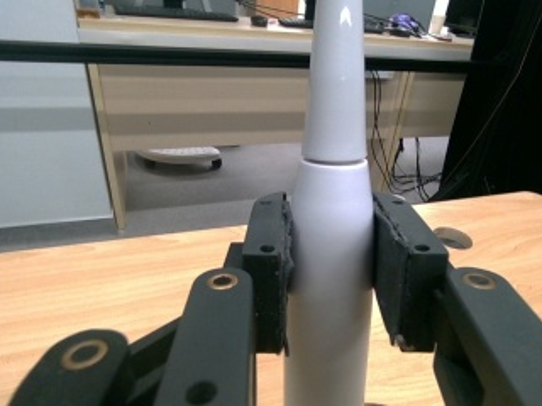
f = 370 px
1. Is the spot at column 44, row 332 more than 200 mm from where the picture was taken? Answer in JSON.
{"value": true}
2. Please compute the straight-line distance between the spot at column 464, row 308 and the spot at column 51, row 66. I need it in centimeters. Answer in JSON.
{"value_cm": 124.3}
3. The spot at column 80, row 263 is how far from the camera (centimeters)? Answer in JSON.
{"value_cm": 37.7}
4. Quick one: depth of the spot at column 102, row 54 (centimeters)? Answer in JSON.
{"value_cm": 83.8}
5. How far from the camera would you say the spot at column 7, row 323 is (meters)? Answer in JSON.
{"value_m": 0.308}
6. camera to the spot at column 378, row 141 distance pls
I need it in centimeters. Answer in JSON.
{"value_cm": 156.4}
